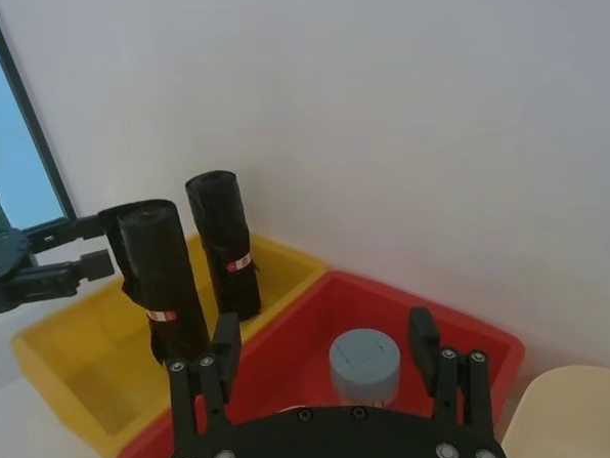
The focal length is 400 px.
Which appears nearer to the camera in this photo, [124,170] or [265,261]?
[265,261]

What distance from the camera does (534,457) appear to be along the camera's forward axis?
10.72 inches

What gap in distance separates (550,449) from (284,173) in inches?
11.88

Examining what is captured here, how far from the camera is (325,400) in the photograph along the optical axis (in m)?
0.327

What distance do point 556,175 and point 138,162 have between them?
463 millimetres

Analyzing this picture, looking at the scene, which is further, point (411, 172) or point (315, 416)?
point (411, 172)

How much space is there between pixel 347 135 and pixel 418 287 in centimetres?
14.1

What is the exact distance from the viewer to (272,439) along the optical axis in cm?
10.4

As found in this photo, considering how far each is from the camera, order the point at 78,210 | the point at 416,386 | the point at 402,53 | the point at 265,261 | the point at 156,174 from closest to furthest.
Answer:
the point at 402,53 < the point at 416,386 < the point at 265,261 < the point at 156,174 < the point at 78,210

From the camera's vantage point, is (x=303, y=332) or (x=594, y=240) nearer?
(x=594, y=240)

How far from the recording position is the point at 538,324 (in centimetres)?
29.3

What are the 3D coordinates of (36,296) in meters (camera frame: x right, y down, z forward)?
(-0.173, 0.044, 0.257)

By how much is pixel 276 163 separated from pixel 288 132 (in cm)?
3.6

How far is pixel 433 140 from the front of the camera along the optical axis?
287mm

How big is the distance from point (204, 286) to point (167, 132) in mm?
180

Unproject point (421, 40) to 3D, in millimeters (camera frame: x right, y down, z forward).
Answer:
(75, -122, 260)

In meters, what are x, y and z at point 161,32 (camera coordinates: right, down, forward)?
(-0.142, -0.194, 0.396)

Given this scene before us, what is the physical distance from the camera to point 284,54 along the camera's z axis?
0.325 metres

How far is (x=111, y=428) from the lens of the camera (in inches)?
12.88

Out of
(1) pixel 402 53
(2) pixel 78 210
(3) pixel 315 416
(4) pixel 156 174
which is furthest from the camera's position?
(2) pixel 78 210

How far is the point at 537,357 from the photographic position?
0.988 ft

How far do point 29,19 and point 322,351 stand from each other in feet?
1.840

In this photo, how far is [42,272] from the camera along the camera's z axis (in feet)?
0.848
